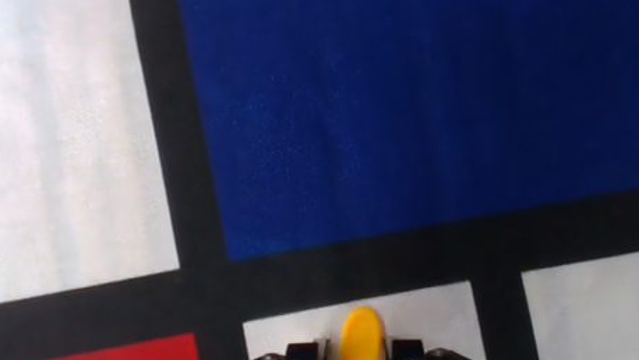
Less than 600 millimeters from the camera: is that where pixel (265, 246) is? True or false? true
the depth at pixel (303, 53)? 272 millimeters
how far away is pixel (440, 34) from the camera in this shot 266 millimeters
What is the distance between the camera and pixel (629, 14)? 257 millimeters
Estimate the distance from the camera to pixel (328, 138). 270 millimeters
How far away does pixel (77, 242) sit from the point where this was shot? 280 millimeters
What's the depth of pixel (389, 324) in this frame? 265 millimeters
